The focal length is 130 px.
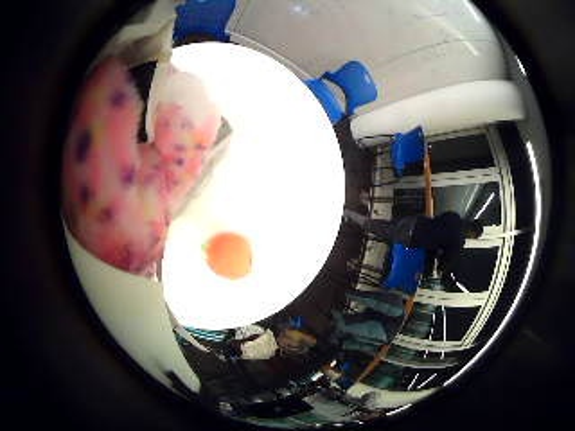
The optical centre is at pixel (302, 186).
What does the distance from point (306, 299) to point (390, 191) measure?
2.398 metres

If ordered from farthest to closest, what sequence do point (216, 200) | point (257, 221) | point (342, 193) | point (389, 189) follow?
point (389, 189), point (342, 193), point (257, 221), point (216, 200)

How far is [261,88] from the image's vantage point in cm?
41.9

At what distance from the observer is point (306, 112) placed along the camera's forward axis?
543 mm

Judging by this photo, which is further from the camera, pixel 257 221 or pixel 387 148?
pixel 387 148

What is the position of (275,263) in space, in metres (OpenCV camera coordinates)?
(-0.096, 0.274, 0.412)

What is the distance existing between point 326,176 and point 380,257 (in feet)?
7.879

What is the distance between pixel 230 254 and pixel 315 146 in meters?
0.487

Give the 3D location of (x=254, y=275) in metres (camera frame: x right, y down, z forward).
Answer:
(-0.162, 0.301, 0.365)

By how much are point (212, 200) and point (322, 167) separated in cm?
43.0

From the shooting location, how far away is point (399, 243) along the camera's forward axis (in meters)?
1.109

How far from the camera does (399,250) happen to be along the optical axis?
3.345ft

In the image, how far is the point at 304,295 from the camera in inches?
50.70

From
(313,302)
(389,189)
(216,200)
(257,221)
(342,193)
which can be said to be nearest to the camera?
(216,200)

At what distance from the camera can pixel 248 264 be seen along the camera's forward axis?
11.04 inches

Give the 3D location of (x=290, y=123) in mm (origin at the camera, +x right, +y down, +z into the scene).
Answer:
(-52, -234, 487)

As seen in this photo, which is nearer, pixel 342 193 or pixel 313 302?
pixel 342 193

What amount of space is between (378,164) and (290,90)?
2767mm

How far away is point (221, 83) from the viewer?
0.328 m

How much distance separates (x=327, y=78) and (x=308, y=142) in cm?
105.0

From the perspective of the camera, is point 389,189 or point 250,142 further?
point 389,189

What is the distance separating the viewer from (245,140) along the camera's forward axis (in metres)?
0.381

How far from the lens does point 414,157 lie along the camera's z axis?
1097 millimetres
